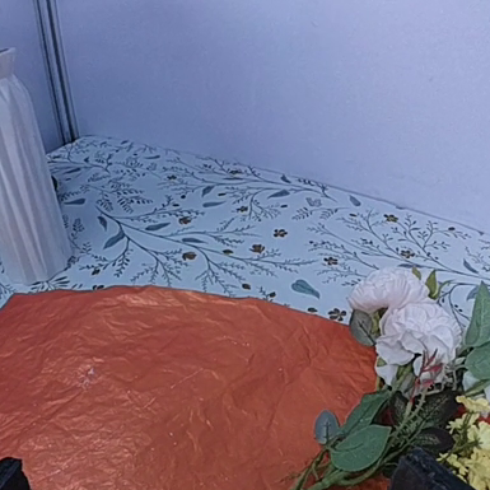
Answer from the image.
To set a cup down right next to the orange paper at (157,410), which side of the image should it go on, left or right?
left

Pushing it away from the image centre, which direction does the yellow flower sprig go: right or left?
right

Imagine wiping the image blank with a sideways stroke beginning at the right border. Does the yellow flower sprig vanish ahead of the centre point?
yes

